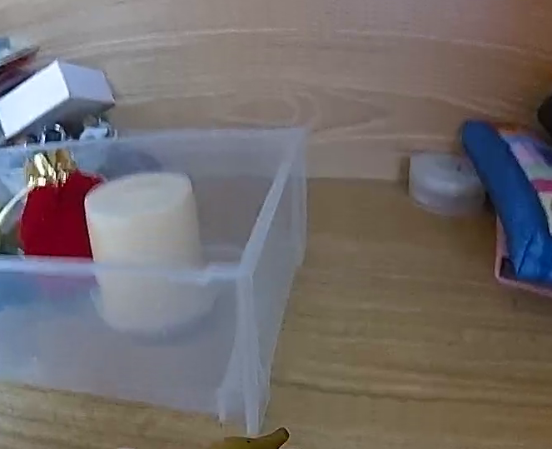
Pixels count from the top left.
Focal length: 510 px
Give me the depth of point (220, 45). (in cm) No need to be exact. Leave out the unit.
41
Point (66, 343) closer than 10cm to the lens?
No.
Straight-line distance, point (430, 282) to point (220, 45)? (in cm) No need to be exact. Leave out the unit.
25
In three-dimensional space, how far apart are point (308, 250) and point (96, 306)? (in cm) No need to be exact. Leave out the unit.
18
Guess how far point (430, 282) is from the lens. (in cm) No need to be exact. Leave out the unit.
30
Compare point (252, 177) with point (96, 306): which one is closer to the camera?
point (96, 306)
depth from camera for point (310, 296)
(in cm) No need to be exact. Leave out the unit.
29
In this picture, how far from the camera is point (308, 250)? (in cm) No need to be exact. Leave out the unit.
33
